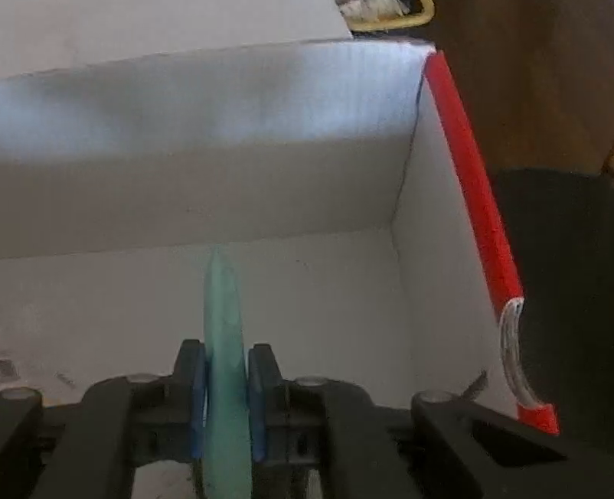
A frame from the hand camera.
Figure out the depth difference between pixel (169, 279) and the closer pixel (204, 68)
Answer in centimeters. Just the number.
7.4
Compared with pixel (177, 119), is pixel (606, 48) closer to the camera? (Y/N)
N
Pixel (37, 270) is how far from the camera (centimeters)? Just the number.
24.9
